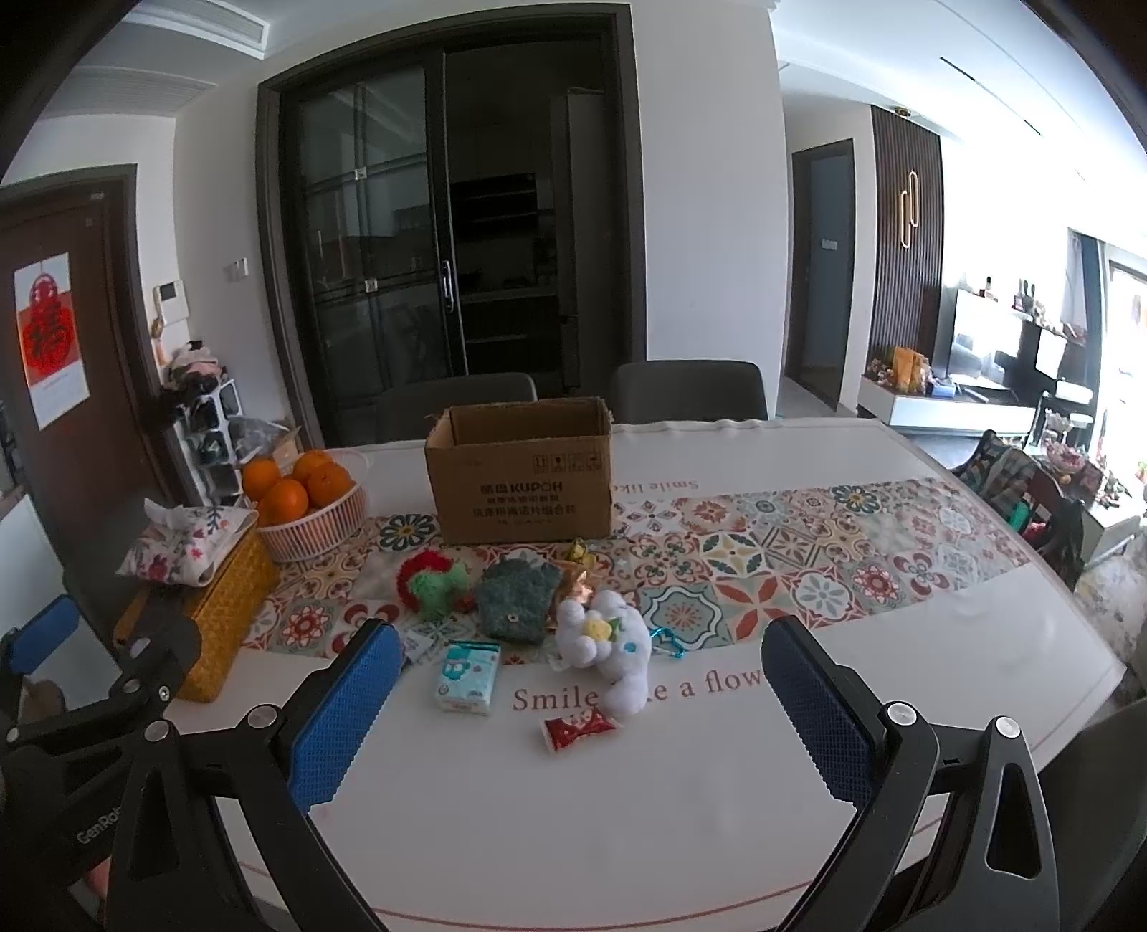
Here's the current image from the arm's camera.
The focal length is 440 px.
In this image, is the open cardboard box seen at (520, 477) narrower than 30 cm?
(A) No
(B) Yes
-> (B)
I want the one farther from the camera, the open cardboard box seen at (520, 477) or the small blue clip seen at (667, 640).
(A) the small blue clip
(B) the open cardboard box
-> (B)
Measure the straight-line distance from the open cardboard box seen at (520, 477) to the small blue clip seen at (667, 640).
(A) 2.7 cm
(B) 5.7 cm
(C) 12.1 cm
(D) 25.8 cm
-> (D)
